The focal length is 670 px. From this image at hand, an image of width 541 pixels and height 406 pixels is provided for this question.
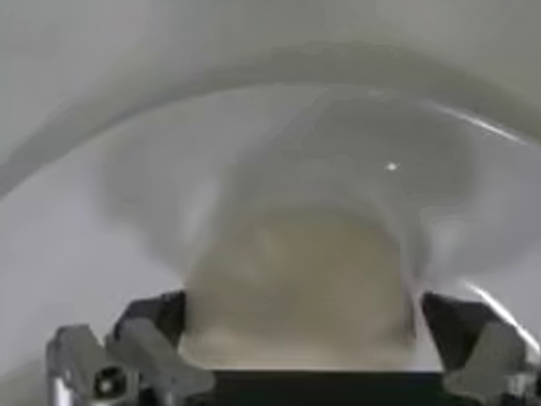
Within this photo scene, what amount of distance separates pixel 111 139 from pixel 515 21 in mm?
165

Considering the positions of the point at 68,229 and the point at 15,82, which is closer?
the point at 68,229

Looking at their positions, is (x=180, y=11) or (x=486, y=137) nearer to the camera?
(x=486, y=137)

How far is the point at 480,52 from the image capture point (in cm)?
26.2

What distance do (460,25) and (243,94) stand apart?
0.10 m

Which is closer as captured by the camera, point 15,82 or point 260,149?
point 260,149

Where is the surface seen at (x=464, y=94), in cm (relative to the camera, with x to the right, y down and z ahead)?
(7.7, -4.3, 26.0)

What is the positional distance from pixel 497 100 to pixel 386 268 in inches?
3.34

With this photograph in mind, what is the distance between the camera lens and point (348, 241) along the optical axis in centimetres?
23.3

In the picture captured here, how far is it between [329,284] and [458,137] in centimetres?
6.8

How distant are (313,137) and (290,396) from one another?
103 mm

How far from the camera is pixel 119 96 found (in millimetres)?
259

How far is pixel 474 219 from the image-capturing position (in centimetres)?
23.9

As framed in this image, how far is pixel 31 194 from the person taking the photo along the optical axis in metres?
0.23

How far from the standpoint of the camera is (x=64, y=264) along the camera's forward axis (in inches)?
9.33

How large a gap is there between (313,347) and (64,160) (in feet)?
0.34

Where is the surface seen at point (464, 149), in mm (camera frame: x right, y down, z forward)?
(68, -19, 232)

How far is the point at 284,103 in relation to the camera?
23.1cm

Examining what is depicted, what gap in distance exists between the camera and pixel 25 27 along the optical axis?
26.1 centimetres

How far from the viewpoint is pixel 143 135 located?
0.23 metres

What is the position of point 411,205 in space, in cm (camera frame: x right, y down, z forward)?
(5.0, 0.0, 24.0)
